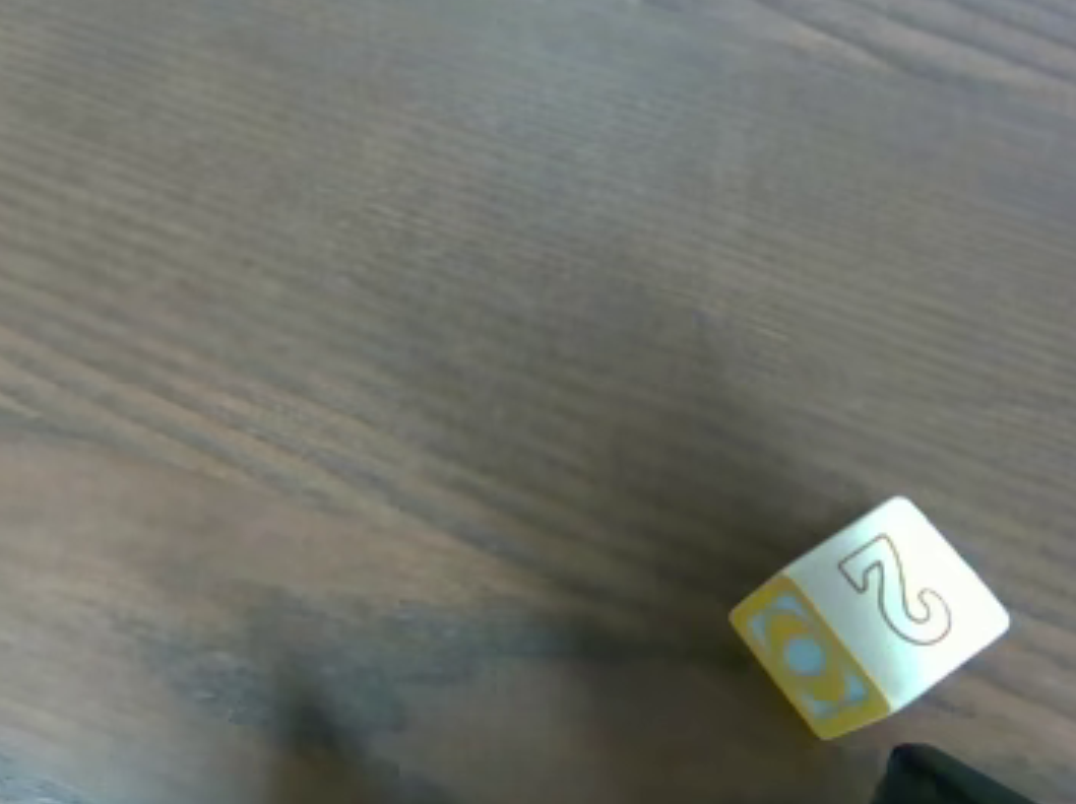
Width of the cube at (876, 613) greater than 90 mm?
No.

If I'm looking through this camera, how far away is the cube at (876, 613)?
Approximately 17.1 cm.

